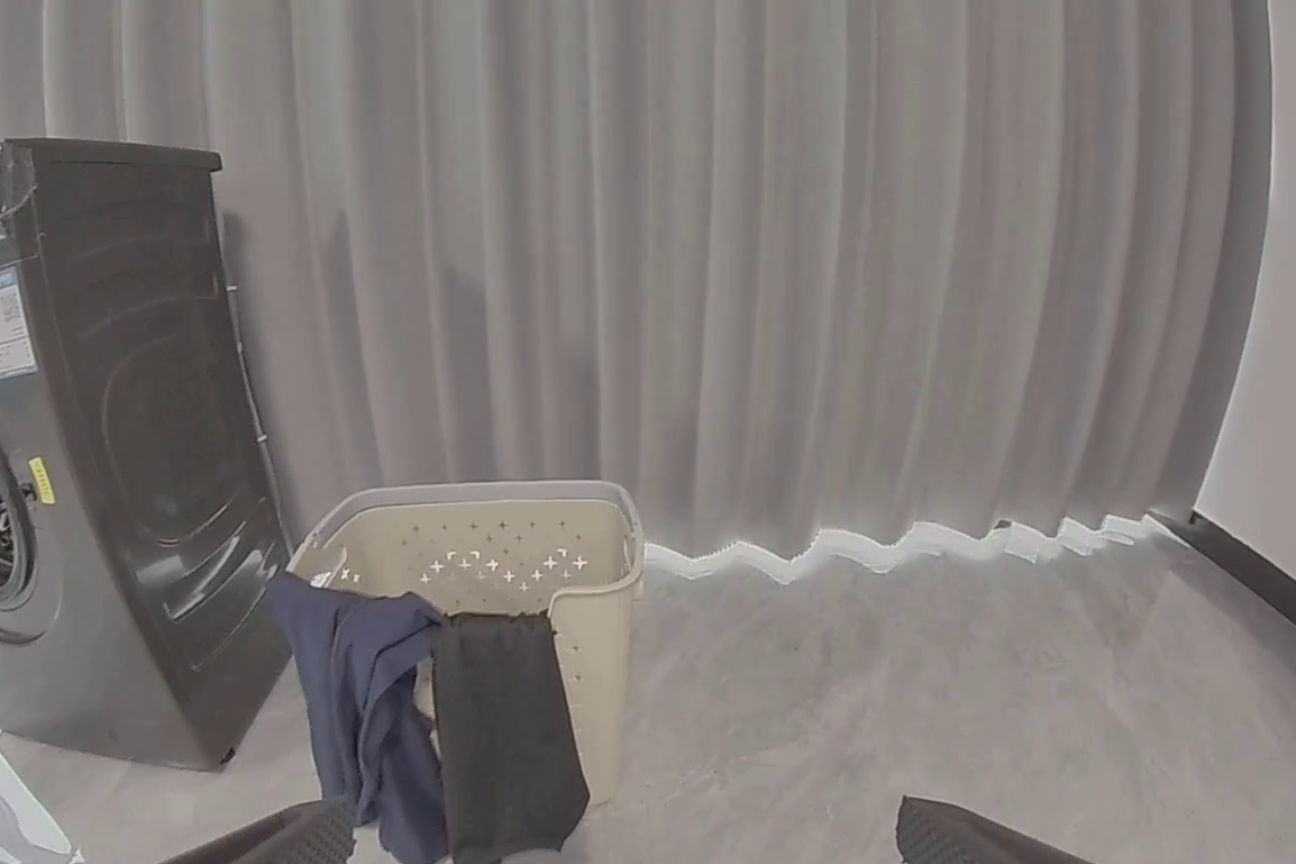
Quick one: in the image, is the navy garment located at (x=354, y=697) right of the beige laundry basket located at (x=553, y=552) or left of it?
left
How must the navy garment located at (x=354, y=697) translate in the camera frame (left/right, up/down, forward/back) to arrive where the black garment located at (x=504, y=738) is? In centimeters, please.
right by 14.5 cm / down by 4.3 cm / forward by 2.2 cm
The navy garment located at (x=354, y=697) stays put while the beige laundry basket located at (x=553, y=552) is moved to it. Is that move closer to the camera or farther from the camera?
closer
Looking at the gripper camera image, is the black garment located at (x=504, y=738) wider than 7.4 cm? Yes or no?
yes
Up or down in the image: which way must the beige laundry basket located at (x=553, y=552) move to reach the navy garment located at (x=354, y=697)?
down
